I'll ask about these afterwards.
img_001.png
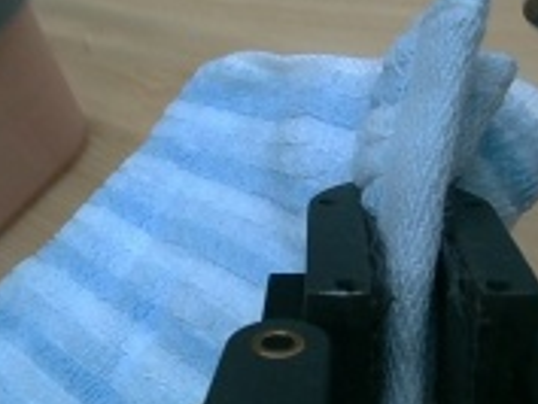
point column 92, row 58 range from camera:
366 millimeters.
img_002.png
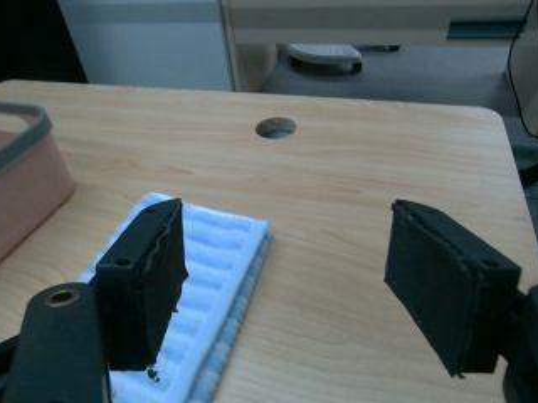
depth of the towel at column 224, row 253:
278 millimeters.
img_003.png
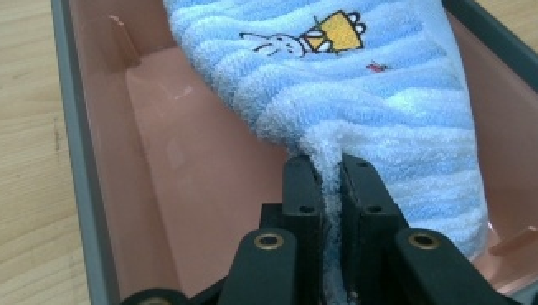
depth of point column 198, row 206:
212 millimeters.
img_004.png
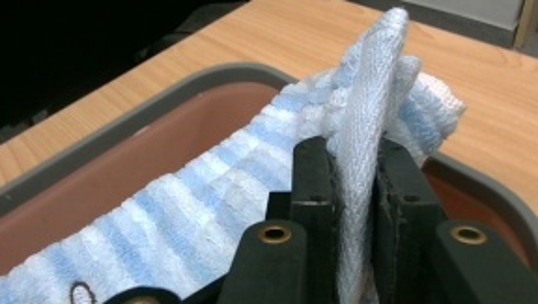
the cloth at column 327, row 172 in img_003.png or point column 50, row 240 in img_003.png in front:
The cloth at column 327, row 172 in img_003.png.
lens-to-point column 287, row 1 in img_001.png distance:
359 millimeters.
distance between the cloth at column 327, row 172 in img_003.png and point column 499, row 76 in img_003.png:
125 millimeters.
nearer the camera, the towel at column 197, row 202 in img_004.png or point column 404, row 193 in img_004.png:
Point column 404, row 193 in img_004.png.
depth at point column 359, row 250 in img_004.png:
86 millimeters.
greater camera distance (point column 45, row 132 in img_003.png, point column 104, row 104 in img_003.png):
Point column 45, row 132 in img_003.png.
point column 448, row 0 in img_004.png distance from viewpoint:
1284 millimeters.
